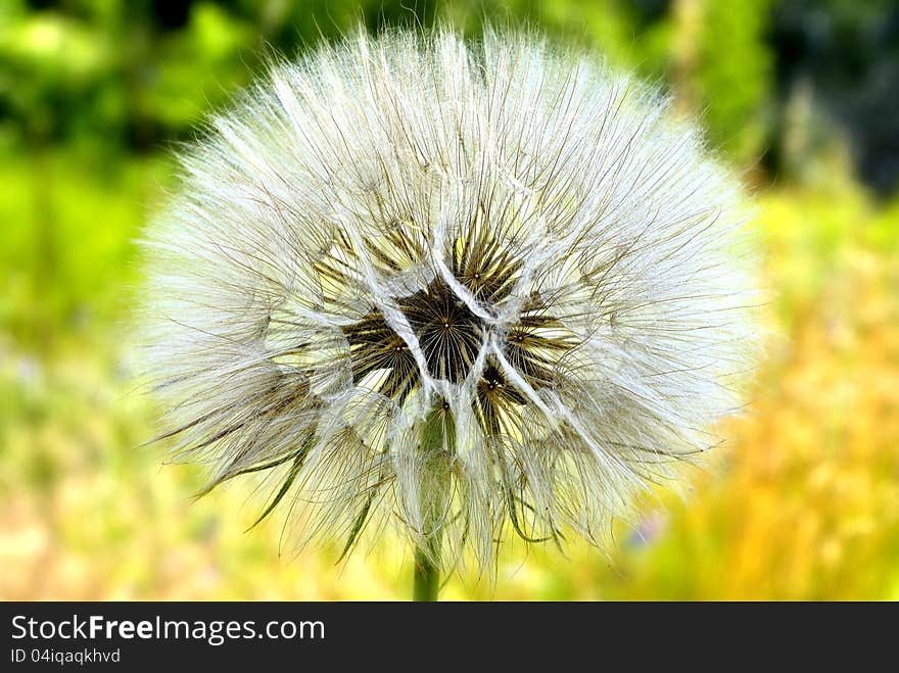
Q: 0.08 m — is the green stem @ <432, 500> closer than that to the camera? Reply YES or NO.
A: NO.
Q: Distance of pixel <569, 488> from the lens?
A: Somewhere near 19.3 cm.
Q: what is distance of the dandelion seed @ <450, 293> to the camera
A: Roughly 19.2 cm.
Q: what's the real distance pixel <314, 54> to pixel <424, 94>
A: Just about 1.9 cm.
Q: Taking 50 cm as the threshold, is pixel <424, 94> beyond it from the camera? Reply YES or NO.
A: NO.
